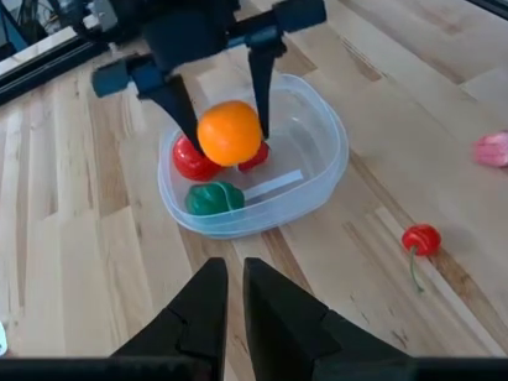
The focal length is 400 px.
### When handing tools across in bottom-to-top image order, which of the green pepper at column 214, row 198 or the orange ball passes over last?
The orange ball

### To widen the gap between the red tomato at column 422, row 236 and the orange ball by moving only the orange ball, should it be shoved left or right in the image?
Left

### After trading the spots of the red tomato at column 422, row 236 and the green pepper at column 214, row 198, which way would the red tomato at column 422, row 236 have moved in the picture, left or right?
Left

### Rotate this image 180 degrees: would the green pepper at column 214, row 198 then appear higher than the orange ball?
Yes

